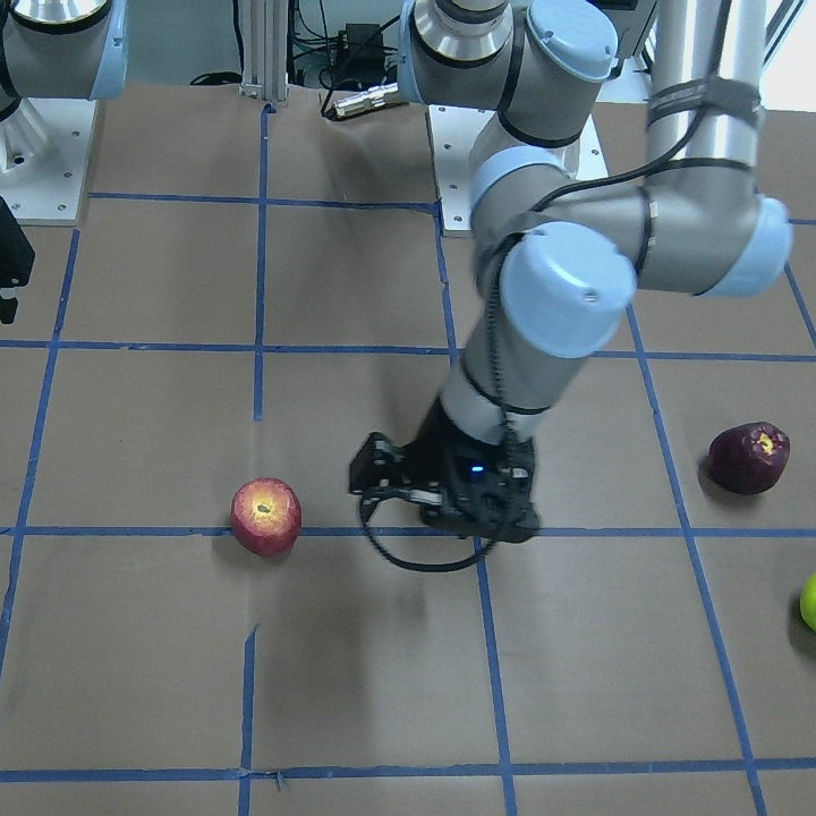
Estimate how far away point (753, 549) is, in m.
0.869
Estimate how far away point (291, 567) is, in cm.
83.3
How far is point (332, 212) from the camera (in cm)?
108.8
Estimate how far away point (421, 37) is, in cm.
91.2
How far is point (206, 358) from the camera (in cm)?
95.6
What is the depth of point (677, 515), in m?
0.884
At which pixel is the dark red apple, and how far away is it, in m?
(744, 459), 0.850 m
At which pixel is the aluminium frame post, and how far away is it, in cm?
(262, 24), 109.0 cm
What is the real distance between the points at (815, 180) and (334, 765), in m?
1.070
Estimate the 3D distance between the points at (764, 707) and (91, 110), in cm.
112.4
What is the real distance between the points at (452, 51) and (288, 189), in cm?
29.4
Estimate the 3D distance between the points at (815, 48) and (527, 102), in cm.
232.1
